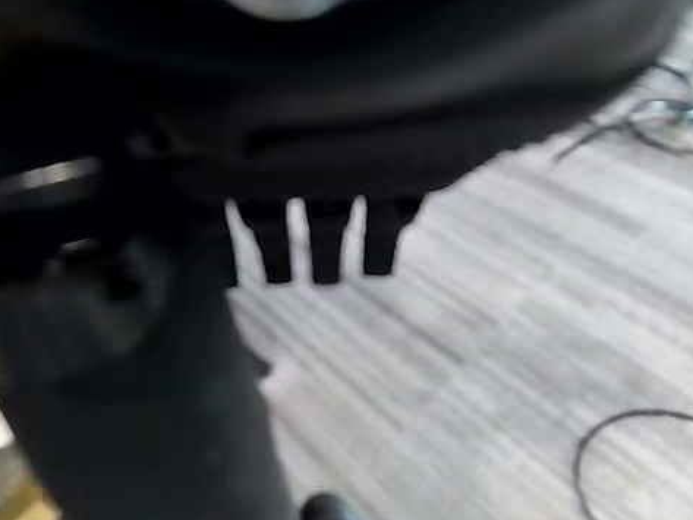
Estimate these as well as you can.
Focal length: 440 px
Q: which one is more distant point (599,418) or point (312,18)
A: point (599,418)
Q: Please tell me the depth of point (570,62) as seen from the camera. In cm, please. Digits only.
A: 5.2
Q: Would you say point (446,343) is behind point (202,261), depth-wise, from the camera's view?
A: Yes
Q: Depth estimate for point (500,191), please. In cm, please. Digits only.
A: 68.0
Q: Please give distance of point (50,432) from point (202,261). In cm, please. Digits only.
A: 3.3
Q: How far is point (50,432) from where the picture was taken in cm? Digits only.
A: 6.1
